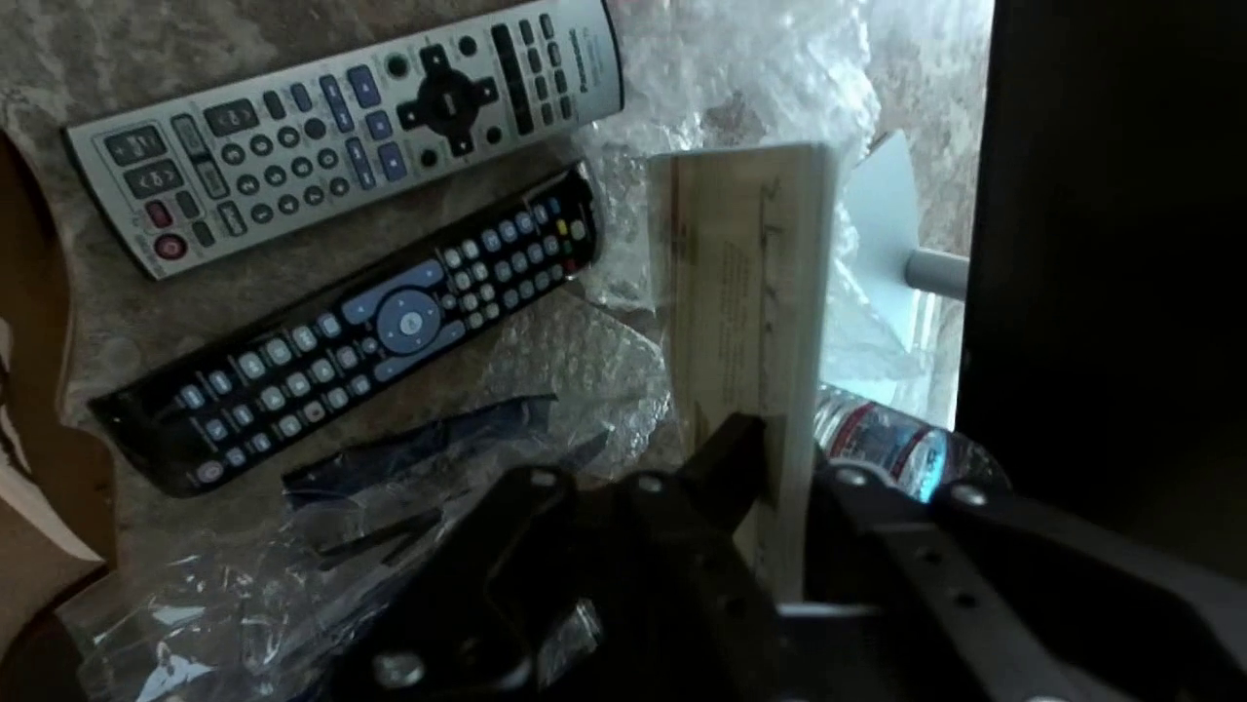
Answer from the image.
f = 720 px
the black remote at pixel (248,393) width, estimated (m) ... 0.04
distance from the silver remote at pixel (218,169) to the black remote at pixel (248,393) (m) ... 0.07
the black remote at pixel (248,393) measured length (m) ... 0.19
